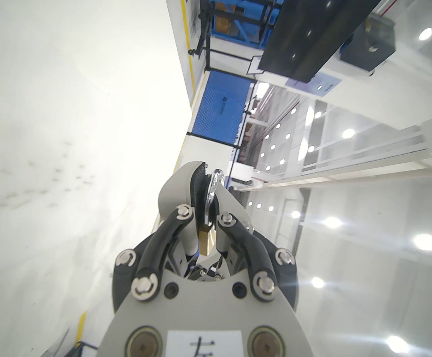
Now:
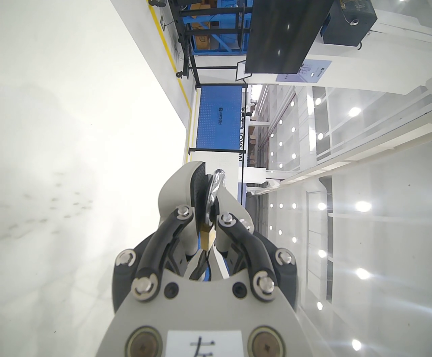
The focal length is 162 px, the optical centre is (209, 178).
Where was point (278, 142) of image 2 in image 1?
[271, 145]
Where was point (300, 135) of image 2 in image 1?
[292, 143]
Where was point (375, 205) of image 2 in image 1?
[344, 224]
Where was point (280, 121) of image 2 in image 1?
[278, 125]
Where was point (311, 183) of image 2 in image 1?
[291, 191]
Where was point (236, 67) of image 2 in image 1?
[250, 61]
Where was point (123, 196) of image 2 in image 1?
[123, 174]
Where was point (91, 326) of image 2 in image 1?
[68, 300]
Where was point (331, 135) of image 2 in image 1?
[321, 150]
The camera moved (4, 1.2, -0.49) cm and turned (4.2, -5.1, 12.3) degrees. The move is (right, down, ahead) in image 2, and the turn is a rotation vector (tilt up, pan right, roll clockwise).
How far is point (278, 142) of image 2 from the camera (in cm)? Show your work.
Match in image 1: (271, 145)
Lens distortion: small
Corrected for the turn = (271, 145) rotated by (-4.2, 5.1, -12.3) degrees = (279, 142)
Parallax in x = 279 - 278 = 1 px, too small to triangulate
Estimated depth ~ 684.5 cm
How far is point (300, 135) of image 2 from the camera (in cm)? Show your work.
Match in image 1: (292, 143)
Lens distortion: small
Corrected for the turn = (292, 143) rotated by (-4.2, 5.1, -12.3) degrees = (301, 135)
Parallax in x = 301 - 300 = 1 px, too small to triangulate
Estimated depth ~ 575.1 cm
